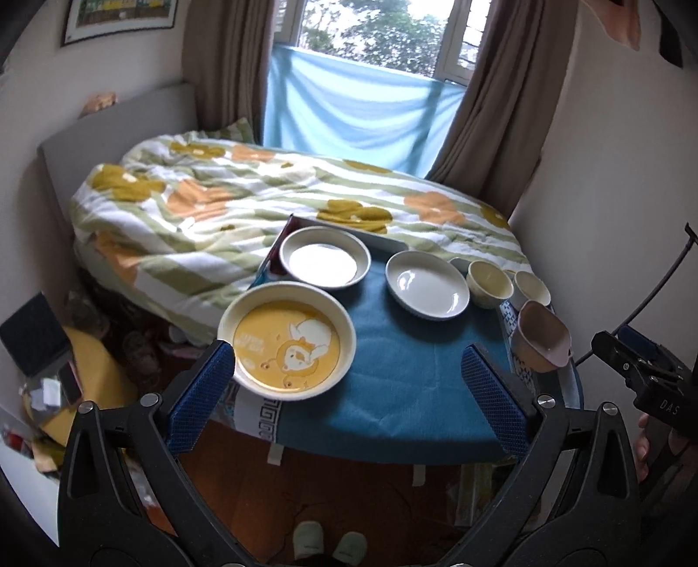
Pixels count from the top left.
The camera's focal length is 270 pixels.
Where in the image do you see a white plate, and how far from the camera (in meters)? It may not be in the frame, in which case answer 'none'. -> x=427, y=285, 0.535m
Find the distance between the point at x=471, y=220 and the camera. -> Its depth is about 1.158m.
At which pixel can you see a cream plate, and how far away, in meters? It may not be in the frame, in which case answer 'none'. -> x=324, y=258, 0.532m
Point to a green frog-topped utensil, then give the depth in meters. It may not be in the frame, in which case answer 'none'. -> none
